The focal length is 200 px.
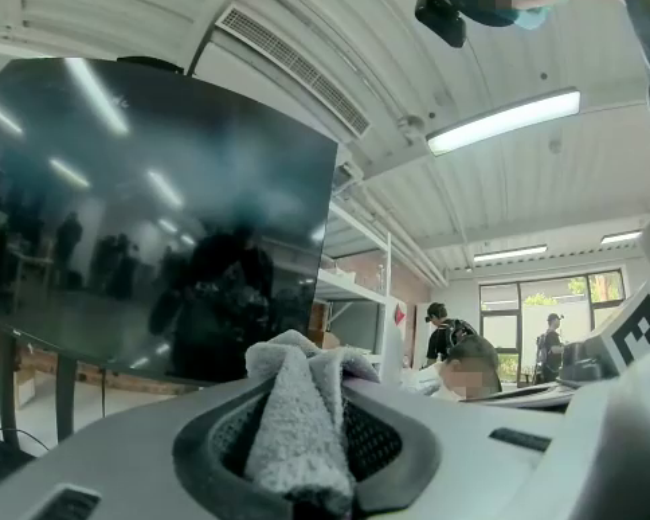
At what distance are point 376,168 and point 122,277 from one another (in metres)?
2.367

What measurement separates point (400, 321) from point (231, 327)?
5.996 ft

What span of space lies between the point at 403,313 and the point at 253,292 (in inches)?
72.69

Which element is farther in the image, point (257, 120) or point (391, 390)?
point (257, 120)

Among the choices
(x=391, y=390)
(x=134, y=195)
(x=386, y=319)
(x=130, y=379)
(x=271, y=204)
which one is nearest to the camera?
(x=391, y=390)

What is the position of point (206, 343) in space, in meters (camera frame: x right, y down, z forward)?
(-0.240, 0.169, 0.349)

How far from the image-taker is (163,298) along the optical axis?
31.4 cm

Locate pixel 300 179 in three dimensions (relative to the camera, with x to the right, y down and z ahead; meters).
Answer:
(-0.064, -0.219, 0.531)

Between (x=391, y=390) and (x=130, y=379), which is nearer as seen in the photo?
(x=391, y=390)

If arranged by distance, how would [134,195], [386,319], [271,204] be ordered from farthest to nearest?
[386,319] → [271,204] → [134,195]

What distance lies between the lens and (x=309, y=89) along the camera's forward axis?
121.2 centimetres

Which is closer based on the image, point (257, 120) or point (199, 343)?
point (199, 343)

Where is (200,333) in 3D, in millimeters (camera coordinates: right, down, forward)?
(-248, 147, 345)

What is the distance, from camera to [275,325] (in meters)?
0.438

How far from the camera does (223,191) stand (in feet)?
1.347

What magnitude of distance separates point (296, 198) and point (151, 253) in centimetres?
36.1

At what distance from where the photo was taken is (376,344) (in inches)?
62.05

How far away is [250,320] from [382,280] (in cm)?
137.3

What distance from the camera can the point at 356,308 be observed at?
5.949 feet

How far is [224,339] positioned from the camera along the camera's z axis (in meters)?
0.371

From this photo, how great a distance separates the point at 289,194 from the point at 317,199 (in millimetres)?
86

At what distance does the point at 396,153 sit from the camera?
6.750 feet

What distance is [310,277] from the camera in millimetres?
511
